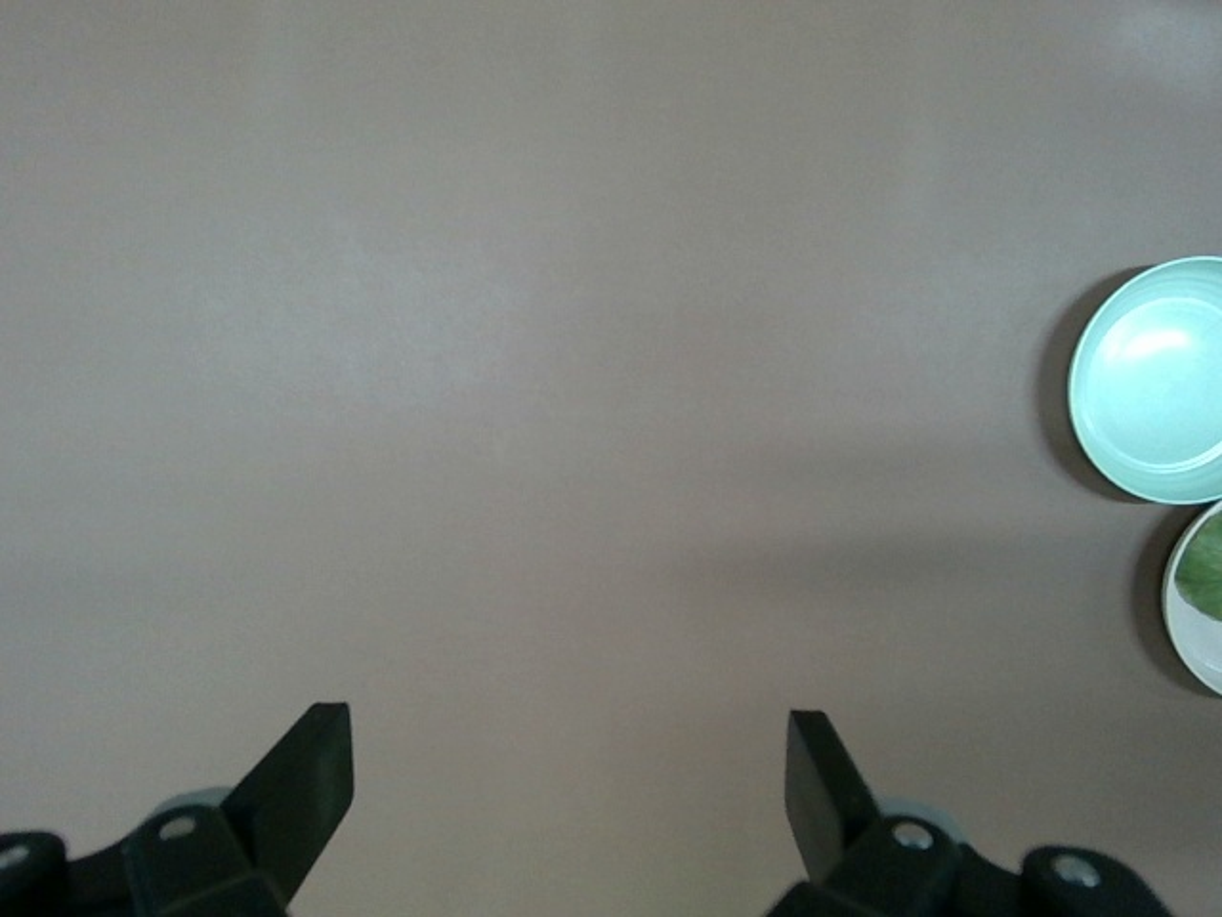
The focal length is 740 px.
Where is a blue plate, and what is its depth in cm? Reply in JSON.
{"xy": [1148, 358], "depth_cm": 60.6}
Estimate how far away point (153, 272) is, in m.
0.603
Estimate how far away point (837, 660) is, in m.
0.642
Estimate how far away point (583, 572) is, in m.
0.633
